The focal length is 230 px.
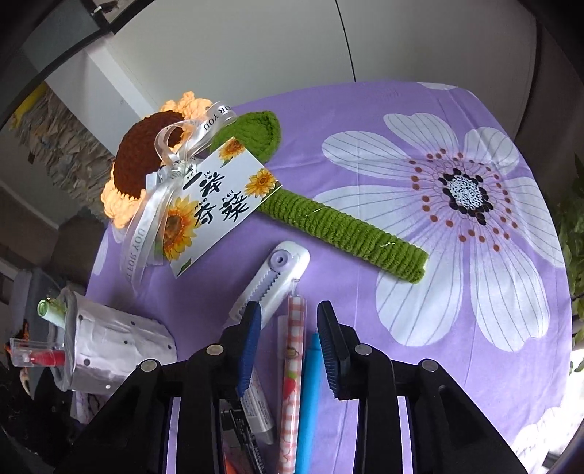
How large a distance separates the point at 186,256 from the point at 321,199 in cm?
11.6

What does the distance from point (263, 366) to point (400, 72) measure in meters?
0.589

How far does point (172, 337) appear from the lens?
6.44 inches

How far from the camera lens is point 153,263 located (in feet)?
0.601

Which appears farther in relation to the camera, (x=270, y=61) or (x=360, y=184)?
(x=270, y=61)

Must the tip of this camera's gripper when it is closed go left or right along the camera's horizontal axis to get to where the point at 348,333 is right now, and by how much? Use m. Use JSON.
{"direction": "right", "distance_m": 0.023}

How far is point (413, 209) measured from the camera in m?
0.149

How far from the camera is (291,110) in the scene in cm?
24.6

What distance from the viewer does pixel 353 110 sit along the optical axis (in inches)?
8.49

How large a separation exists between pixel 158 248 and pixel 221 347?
13.4cm

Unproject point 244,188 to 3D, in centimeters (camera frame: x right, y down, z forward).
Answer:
(-3.5, -4.6, 16.5)

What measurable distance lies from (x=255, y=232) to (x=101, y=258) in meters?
0.275

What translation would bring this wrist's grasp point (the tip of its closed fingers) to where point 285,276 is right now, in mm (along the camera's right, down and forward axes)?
(-4, -19, 14)

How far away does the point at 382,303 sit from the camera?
0.130 meters

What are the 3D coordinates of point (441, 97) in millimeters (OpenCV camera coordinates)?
(196, -198, 192)

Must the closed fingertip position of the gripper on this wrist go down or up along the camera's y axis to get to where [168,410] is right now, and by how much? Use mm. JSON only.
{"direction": "down", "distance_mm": 21}

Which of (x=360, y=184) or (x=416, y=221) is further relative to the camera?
(x=360, y=184)

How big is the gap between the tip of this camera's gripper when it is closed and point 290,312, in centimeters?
0.3

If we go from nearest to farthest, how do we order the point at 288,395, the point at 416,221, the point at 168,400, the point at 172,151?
the point at 168,400, the point at 288,395, the point at 416,221, the point at 172,151

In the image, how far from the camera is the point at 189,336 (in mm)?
159

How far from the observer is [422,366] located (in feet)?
0.204

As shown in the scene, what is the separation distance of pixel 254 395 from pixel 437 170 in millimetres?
218

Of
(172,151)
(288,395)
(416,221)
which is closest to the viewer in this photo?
(288,395)

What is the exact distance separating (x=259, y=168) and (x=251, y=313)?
0.361 feet

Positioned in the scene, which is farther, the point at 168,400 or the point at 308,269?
the point at 308,269

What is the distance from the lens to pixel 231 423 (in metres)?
0.114

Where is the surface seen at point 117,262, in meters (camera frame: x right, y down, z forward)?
(-0.230, 0.017, 0.236)
